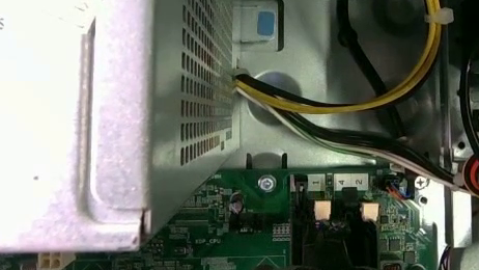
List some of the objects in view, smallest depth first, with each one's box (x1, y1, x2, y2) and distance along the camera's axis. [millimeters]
1. white cable connector: [425, 7, 454, 25], 134 mm
2. black cable: [236, 74, 347, 107], 177 mm
3. black cable: [279, 110, 453, 183], 193 mm

